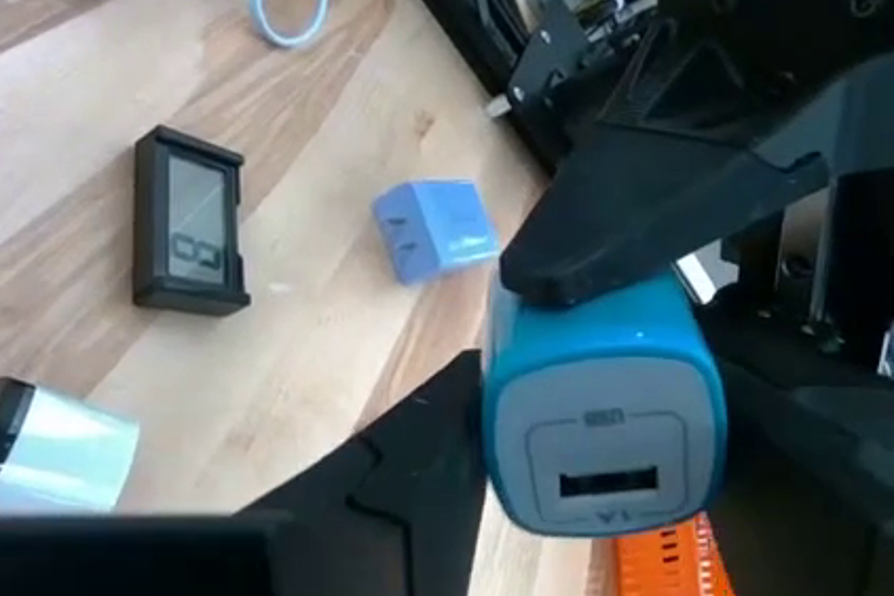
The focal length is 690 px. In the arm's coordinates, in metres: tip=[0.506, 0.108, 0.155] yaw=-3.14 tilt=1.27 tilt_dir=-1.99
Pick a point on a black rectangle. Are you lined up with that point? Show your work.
Black rectangle: pixel (635, 480)
Where the gripper would land if it went straight down: (77, 564)
Offset right in the picture ≈ -0.007 m, ignoring height (the point only appears right of the landing spot because of the viewpoint)
Offset up in the picture ≈ -0.021 m, ignoring height (the point only appears above the landing spot because of the viewpoint)
Picture right, in the arm's axes = (cos(yaw), sin(yaw)) = (cos(-3.14), sin(-3.14)) = (-1.000, -0.002)
Picture up, in the arm's axes = (-sin(yaw), cos(yaw)) = (0.002, -1.000)
Move = offset right × picture right + offset up × picture up = -0.007 × (-1.000, -0.002) + (-0.021) × (0.002, -1.000) = (0.007, 0.021) m
Goal = tip + move = (0.506, 0.108) + (0.007, 0.021) = (0.513, 0.129) m
Distance to move = √(0.007² + 0.021²) = 0.022 m
Lined up (within 0.02 m)? 0.022 ≥ 0.02, so no
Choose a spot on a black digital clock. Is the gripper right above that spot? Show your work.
Black digital clock: pixel (189, 172)
Where the gripper would land if it went straight down: (77, 564)
Offset right in the picture ≈ -0.022 m, ignoring height (the point only appears right of the landing spot because of the viewpoint)
Offset up in the picture ≈ 0.126 m
Picture right, in the arm's axes = (cos(yaw), sin(yaw)) = (cos(-3.14), sin(-3.14)) = (-1.000, -0.002)
Picture up, in the arm's axes = (-sin(yaw), cos(yaw)) = (0.002, -1.000)
Move = offset right × picture right + offset up × picture up = -0.022 × (-1.000, -0.002) + 0.126 × (0.002, -1.000) = (0.022, -0.126) m
Goal = tip + move = (0.506, 0.108) + (0.022, -0.126) = (0.528, -0.018) m
Distance to move = √(0.022² + (-0.126)²) = 0.128 m
Lined up (within 0.02 m)? 0.128 ≥ 0.02, so no
